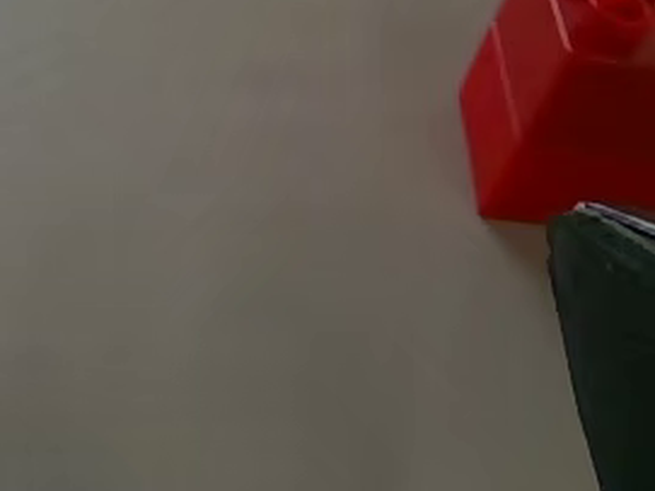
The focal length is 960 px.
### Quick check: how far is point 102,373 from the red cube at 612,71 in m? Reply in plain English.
roughly 0.087 meters

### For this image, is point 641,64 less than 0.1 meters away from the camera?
No

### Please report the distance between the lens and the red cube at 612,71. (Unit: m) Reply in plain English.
Approximately 0.152 meters.

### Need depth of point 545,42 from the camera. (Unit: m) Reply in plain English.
It's 0.157 meters away.

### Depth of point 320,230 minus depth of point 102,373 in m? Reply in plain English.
0.032 meters farther.

